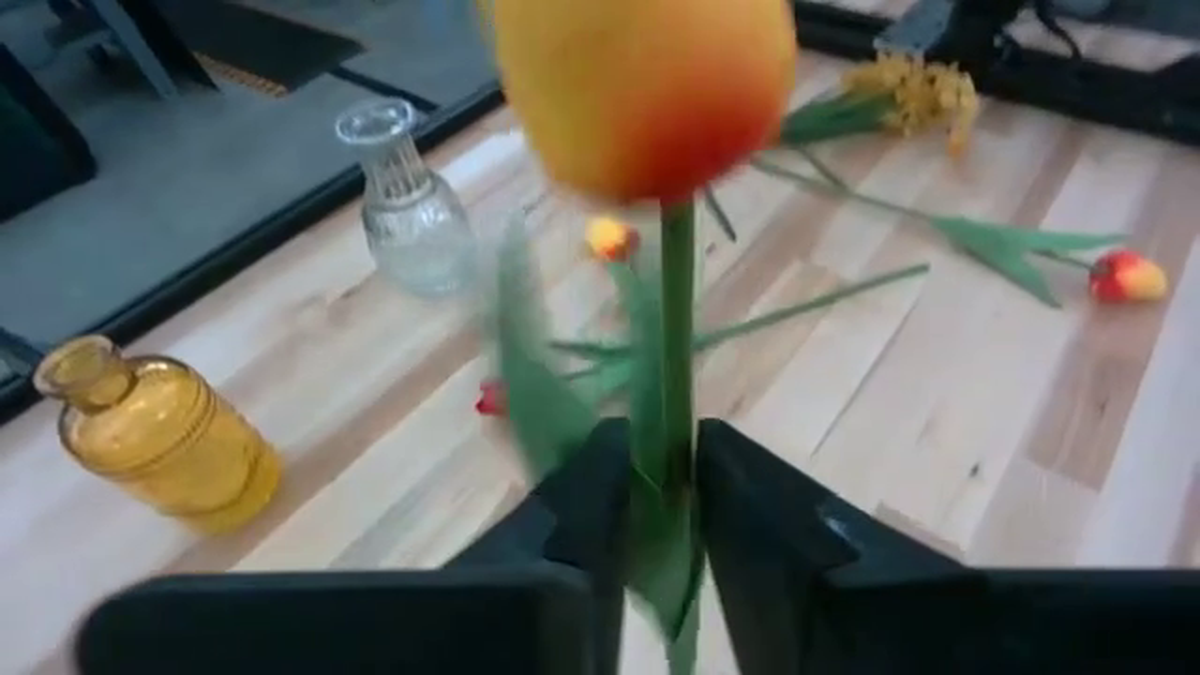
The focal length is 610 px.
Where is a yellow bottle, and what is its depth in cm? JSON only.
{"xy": [152, 430], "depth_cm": 29.3}
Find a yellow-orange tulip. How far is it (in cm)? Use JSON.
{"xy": [647, 81], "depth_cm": 6.6}
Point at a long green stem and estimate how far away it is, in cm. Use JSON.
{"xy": [677, 212], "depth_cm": 8.4}
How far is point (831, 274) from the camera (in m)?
0.444
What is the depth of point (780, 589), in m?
0.066
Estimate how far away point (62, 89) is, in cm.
261.7
